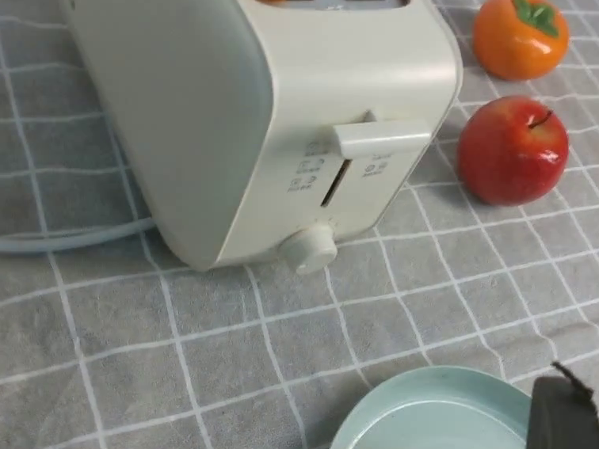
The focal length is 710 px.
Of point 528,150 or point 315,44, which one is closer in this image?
point 315,44

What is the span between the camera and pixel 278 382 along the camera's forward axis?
0.394 meters

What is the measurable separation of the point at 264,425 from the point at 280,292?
3.09 inches

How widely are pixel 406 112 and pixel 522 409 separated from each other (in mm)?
206

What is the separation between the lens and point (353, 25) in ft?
1.058

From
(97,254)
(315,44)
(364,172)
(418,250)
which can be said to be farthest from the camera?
(418,250)

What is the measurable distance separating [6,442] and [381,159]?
21.7 cm

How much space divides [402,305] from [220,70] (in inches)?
8.30

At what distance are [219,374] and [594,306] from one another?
0.294m

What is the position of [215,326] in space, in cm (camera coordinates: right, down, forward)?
(-4.5, 5.6, 39.7)

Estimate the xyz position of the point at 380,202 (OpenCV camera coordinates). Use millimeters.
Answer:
(46, -13, 404)

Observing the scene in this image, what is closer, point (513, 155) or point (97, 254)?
point (97, 254)

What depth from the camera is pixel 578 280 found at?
1.722ft

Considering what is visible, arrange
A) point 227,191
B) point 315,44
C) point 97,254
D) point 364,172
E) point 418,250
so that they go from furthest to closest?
point 418,250
point 97,254
point 364,172
point 227,191
point 315,44

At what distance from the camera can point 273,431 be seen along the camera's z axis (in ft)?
1.230

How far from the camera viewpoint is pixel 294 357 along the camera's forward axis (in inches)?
15.97

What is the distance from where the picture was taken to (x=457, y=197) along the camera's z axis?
0.525 meters

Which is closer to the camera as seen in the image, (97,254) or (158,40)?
(158,40)

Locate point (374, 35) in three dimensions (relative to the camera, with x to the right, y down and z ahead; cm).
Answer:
(3.4, -8.6, 32.5)

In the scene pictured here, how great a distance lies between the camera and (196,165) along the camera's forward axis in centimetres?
34.4

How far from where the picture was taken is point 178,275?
0.400m

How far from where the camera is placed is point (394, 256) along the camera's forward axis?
0.470 meters

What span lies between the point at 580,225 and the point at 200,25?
375 mm
